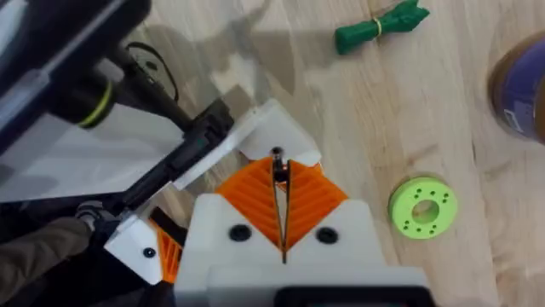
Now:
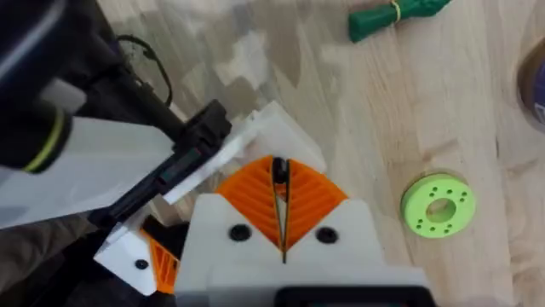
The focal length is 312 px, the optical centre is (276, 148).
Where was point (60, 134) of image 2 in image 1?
[109, 99]
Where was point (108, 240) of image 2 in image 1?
[119, 228]
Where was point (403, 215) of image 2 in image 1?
[390, 216]
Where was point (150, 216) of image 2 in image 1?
[157, 207]
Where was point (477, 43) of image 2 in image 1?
[450, 56]
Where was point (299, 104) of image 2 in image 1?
[291, 111]
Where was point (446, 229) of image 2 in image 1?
[431, 230]
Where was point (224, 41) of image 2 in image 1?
[222, 53]
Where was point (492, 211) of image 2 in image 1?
[473, 213]
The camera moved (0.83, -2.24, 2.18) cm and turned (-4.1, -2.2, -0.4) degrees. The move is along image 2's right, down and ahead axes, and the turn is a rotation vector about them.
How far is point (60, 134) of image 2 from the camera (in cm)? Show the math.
In image 1: (109, 99)
Lens distortion: small
Corrected for the turn = (109, 99) rotated by (4.1, 2.2, 0.4) degrees = (122, 76)
Parallax in x = 122 - 60 = 62 px
Pixels from centre = 122 - 276 = -154 px
Depth = (focal length * move right - pixels from centre * move ahead) / parallax = (312 * 0.83 - (-154) * 2.18) / 62 = (258.96 - (-335.72)) / 62 = 594.68 / 62 = 9.6 cm
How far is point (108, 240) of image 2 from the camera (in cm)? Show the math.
In image 1: (119, 228)
Lens distortion: small
Corrected for the turn = (119, 228) rotated by (4.1, 2.2, 0.4) degrees = (136, 202)
Parallax in y = 202 - 240 = -38 px
Pixels from centre = 202 - 148 = 54 px
Depth = (focal length * move down - pixels from centre * move ahead) / parallax = (312 * (-2.24) - 54 * 2.18) / (-38) = (-698.88 - 117.72) / (-38) = -816.6 / (-38) = 21.5 cm
